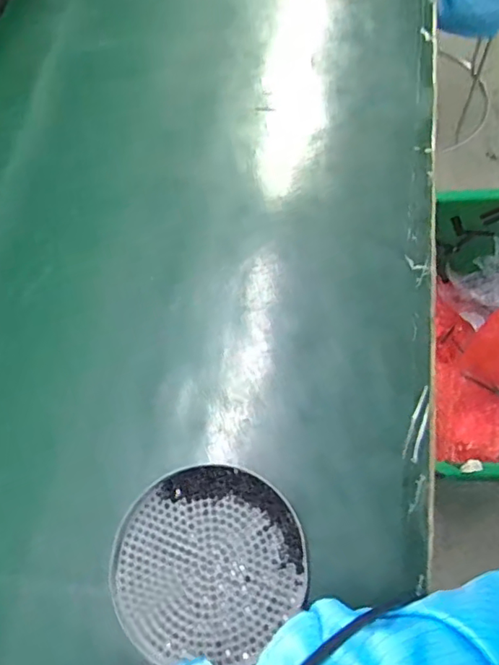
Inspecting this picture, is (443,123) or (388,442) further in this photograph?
(443,123)

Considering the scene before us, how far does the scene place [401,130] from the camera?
45.7 centimetres

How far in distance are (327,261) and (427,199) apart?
0.321 feet

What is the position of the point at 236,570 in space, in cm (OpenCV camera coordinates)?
(-0.8, 14.4, 33.2)

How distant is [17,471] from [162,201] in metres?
0.224

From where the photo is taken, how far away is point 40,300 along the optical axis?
1.338ft

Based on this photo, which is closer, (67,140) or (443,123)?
(67,140)

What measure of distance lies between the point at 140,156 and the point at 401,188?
0.214 metres

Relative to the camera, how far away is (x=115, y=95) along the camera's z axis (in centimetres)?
45.6

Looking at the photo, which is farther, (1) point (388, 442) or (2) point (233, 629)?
(1) point (388, 442)

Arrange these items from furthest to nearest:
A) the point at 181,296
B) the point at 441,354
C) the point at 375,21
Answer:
the point at 441,354, the point at 375,21, the point at 181,296

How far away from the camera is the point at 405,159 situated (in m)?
0.445

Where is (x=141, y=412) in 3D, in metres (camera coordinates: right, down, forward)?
(-0.075, 0.055, 0.379)

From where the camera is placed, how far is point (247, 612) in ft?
1.057

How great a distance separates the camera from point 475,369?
642 millimetres

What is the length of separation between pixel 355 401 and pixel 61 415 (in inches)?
7.94

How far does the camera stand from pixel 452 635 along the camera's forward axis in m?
0.265

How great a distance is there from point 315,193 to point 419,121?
120 mm

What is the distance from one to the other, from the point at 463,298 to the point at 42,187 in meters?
0.480

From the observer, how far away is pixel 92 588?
13.10 inches

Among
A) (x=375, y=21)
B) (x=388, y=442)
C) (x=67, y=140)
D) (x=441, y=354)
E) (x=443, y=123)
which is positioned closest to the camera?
(x=388, y=442)

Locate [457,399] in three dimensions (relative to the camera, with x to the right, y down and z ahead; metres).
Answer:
(0.246, 0.079, 0.639)

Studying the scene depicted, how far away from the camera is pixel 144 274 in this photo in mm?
417
